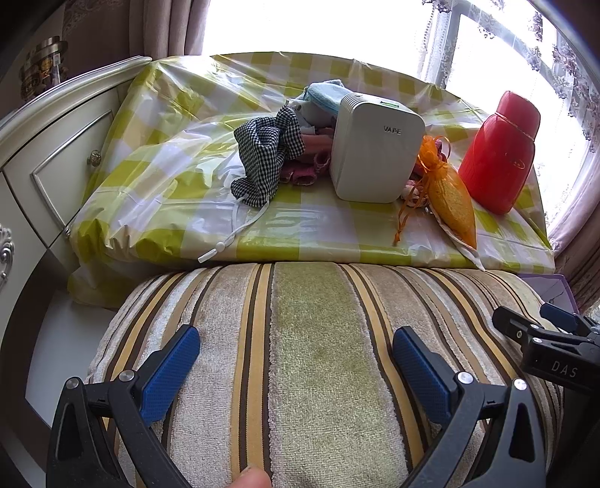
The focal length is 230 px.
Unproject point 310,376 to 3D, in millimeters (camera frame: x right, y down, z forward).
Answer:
(7, 54, 96)

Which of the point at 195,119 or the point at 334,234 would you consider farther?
the point at 195,119

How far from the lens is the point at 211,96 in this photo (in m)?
0.366

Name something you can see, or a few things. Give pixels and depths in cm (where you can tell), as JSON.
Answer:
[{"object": "yellow checked tablecloth", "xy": [169, 180], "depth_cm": 26.2}, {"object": "cream dresser", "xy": [49, 158]}, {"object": "striped plush cushion", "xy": [311, 360], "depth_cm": 10.3}, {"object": "red thermos", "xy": [499, 150]}, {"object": "checked cloth", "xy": [266, 154], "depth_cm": 22.4}, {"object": "light blue cloth", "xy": [326, 96], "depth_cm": 23.9}]

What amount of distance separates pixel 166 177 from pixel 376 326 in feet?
0.995

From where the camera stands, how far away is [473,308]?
0.137 m

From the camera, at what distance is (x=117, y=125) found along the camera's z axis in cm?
23.8

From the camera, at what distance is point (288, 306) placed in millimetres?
137

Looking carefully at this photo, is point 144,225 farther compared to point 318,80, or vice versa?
point 318,80

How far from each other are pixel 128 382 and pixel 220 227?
0.177m

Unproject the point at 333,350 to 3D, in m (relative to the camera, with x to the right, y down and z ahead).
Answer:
(0.019, 0.045, 0.108)

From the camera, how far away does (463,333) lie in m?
0.114

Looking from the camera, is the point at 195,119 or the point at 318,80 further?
the point at 318,80

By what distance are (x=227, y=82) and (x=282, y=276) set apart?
0.510 meters

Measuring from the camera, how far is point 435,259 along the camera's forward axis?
0.216 metres

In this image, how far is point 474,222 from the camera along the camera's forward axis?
9.17 inches

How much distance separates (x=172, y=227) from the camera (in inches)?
8.32

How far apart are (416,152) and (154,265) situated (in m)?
0.304
